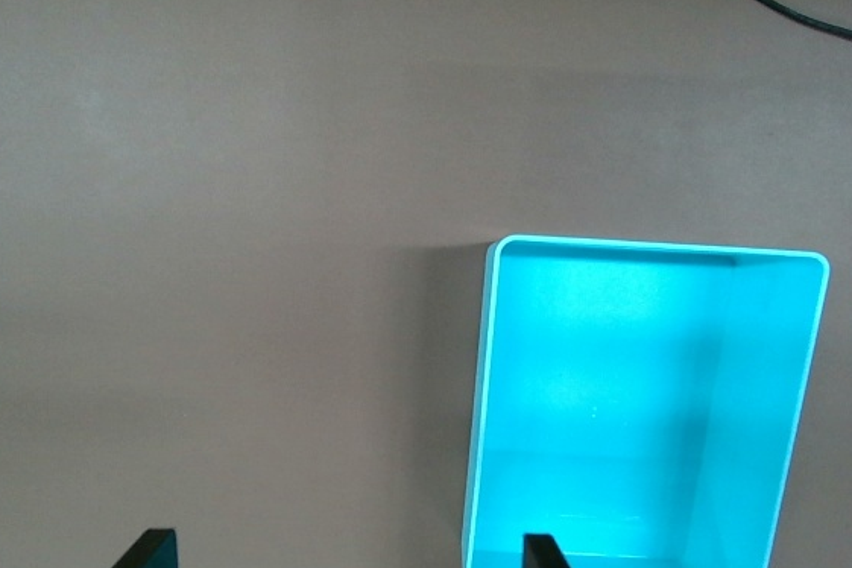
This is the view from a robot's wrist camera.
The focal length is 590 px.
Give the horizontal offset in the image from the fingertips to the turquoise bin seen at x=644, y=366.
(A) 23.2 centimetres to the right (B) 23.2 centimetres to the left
(A)
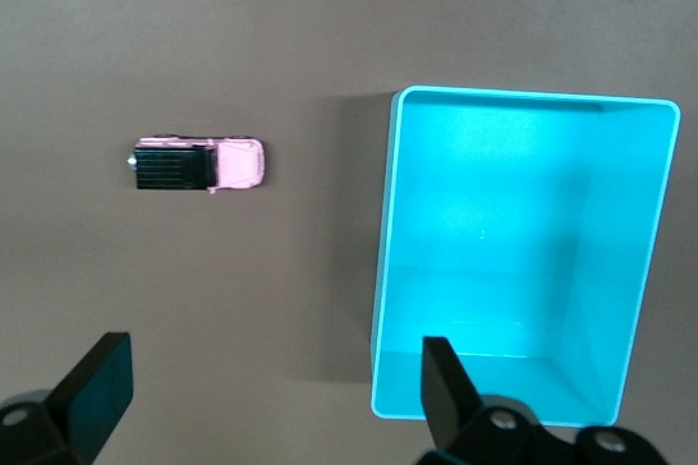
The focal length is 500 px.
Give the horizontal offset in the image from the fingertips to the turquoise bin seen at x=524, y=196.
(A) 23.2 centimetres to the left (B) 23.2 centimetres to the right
(B)
